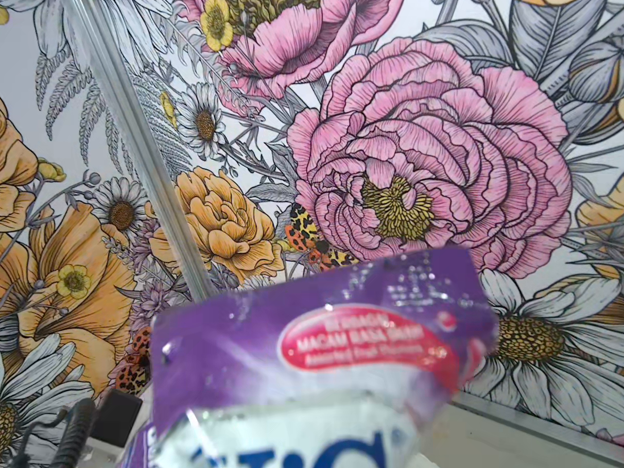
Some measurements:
Query: Quick one: depth of pixel [220, 26]? Give it in centimeters.
Result: About 47.1 centimetres.
Query: Find the distance between pixel [605, 421] and the camera. Give it in centimeters.
Result: About 49.6 centimetres.
Query: dist pixel [166, 83] to pixel [294, 419]? Give it in centimeters.
Result: About 62.5 centimetres.
Query: Give the range difference of pixel [148, 246] relative to pixel [492, 243]. Give it in centimeters.
Result: About 26.2 centimetres.
Query: How far into the scene is pixel [166, 83], counting from the camera? Give it in centimeters.
Result: About 56.9 centimetres.
Query: At what distance from the camera does pixel [78, 48] appear? Give it in centimeters.
Result: About 55.0 centimetres.
Query: Pixel [294, 419] is less than 15 centimetres from camera, true? Write 1 for yes and 0 for no.
Result: 1
Query: What's the distance between pixel [220, 26] and pixel [492, 243]? Give it in centimeters.
Result: About 44.4 centimetres.
